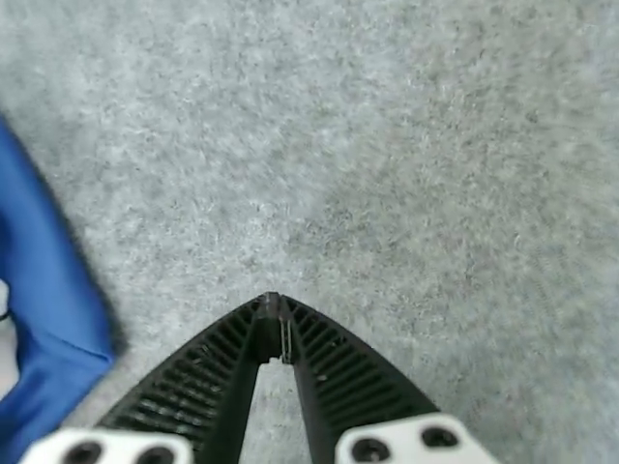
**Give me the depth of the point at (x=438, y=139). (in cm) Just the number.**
15

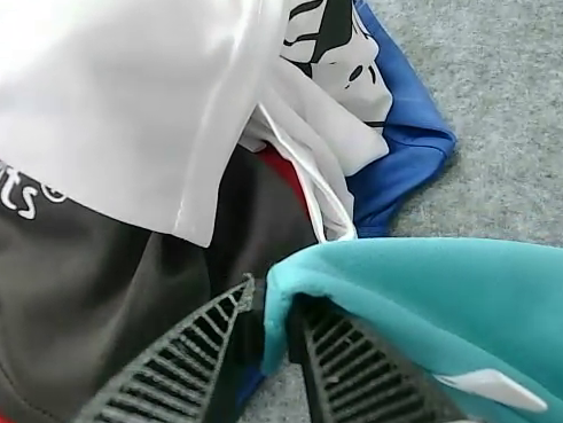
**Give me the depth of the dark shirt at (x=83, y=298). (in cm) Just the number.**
17

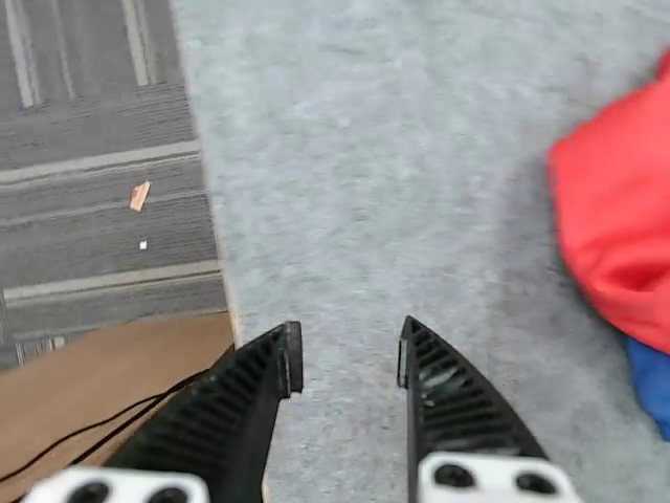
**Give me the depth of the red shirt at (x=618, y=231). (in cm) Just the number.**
17

